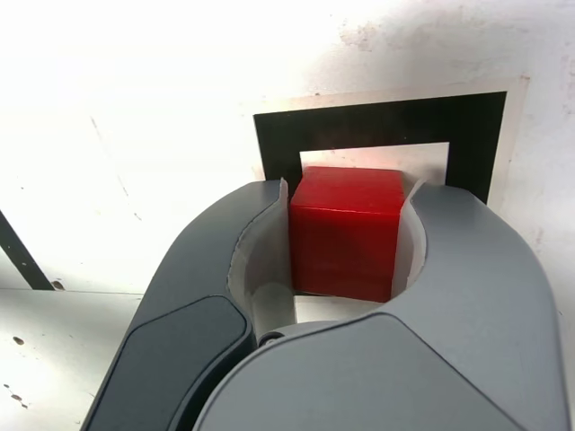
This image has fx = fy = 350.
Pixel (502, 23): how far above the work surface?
Relative to the work surface, the height of pixel (502, 23) is 0.0 cm.
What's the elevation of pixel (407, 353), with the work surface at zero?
Measured up from the work surface, pixel (407, 353) is at 10.6 cm.
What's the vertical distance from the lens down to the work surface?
The lens's height over the work surface is 14.4 cm.
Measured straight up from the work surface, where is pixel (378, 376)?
Pixel (378, 376) is 11.0 cm above the work surface.
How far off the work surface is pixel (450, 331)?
Pixel (450, 331) is 10.1 cm above the work surface.
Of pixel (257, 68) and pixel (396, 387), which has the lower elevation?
Of pixel (257, 68) and pixel (396, 387), pixel (257, 68) is lower.
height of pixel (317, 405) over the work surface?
Pixel (317, 405) is 11.6 cm above the work surface.
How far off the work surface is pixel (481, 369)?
Pixel (481, 369) is 10.7 cm above the work surface.
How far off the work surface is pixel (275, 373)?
Relative to the work surface, the height of pixel (275, 373) is 11.2 cm.
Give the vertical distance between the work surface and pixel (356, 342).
Pixel (356, 342) is 10.5 cm above the work surface.
